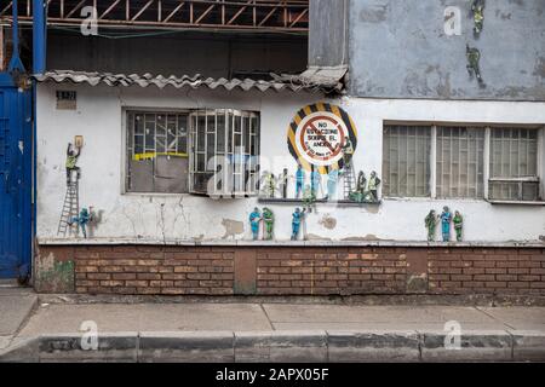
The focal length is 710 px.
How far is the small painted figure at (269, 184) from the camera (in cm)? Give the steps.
Edges: (271, 172), (268, 197)
Real size ≈ 32.5 cm
Apparent size = √((271 - 268)² + (197 - 172)²) = 25 px
Distance = focal length · real size / apparent size = 710 · 32.5 / 25 = 923.0 cm
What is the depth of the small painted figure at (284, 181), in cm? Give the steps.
Edges: (284, 168), (283, 198)
Real size ≈ 38.8 cm
Apparent size = √((284 - 283)² + (198 - 168)²) = 30 px
Distance = focal length · real size / apparent size = 710 · 38.8 / 30 = 918.3 cm
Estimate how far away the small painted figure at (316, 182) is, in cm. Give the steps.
Edges: (315, 167), (315, 198)
Real size ≈ 39.5 cm
Apparent size = 198 - 167 = 31 px
Distance = focal length · real size / apparent size = 710 · 39.5 / 31 = 904.7 cm
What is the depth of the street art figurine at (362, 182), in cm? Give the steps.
Edges: (362, 170), (360, 193)
Real size ≈ 29.5 cm
Apparent size = √((362 - 360)² + (193 - 170)²) = 23 px
Distance = focal length · real size / apparent size = 710 · 29.5 / 23 = 910.7 cm
